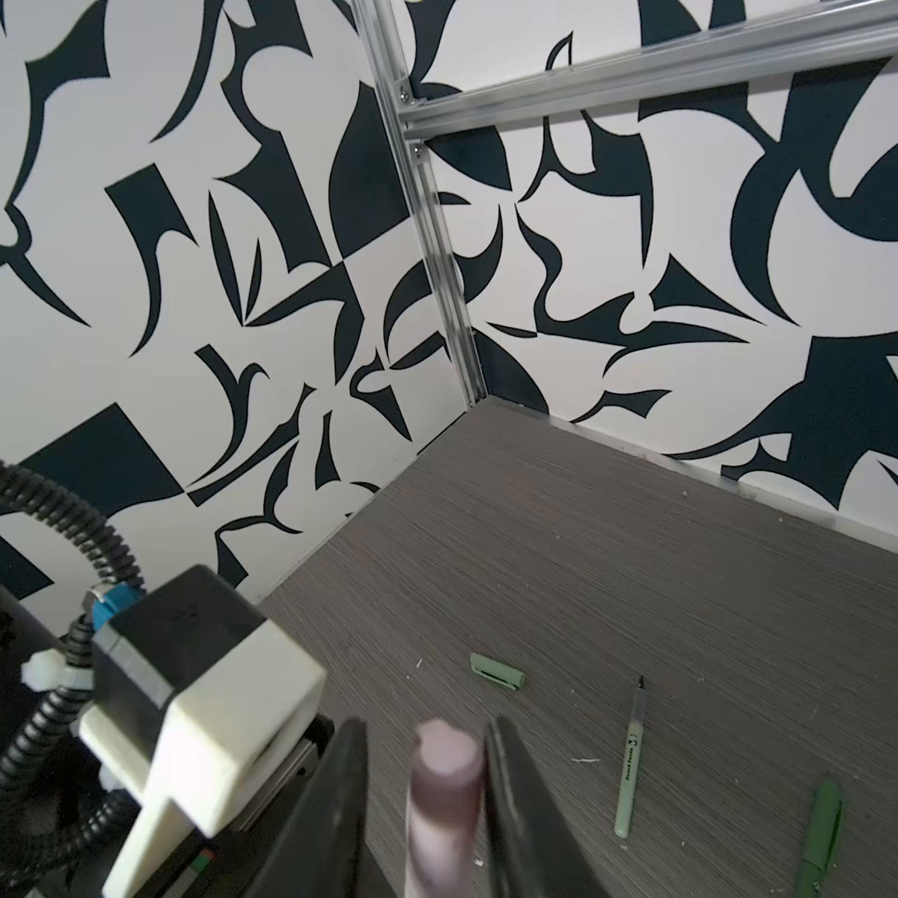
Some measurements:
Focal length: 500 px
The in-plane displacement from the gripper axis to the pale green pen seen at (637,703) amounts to 19.0 centimetres right and 29.9 centimetres down.
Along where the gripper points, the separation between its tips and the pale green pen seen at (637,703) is 24.2 centimetres.
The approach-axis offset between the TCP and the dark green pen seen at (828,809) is 14.8 centimetres.
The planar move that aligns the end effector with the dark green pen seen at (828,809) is 28.7 centimetres right and 28.4 centimetres down.
